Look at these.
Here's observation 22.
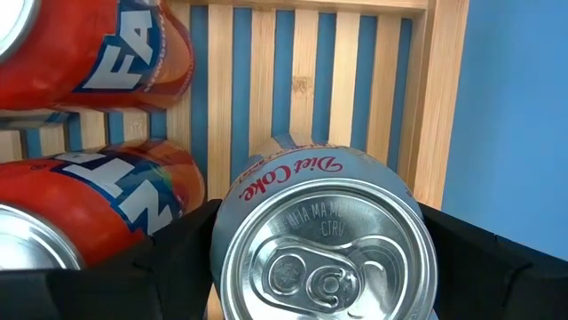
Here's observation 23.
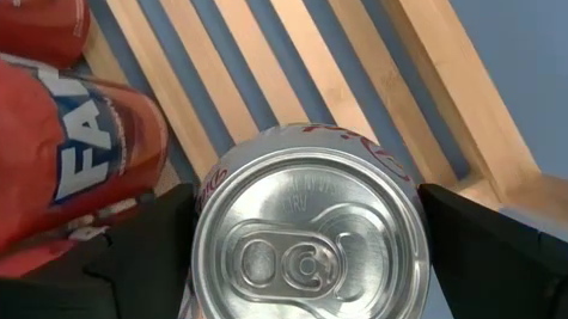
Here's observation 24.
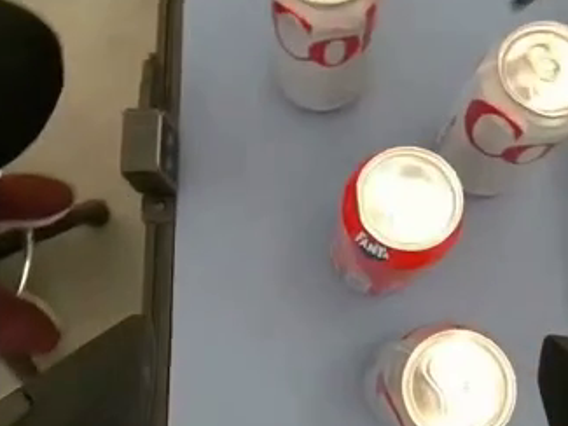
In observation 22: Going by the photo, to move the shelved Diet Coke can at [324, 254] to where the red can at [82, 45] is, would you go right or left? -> left
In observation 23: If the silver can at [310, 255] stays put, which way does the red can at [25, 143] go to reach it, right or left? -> right
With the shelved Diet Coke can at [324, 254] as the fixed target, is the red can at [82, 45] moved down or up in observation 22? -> down
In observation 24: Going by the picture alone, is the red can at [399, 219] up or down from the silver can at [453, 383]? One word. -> up
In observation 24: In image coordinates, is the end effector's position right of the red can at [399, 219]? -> no
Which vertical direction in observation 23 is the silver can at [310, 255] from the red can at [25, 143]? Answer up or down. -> down
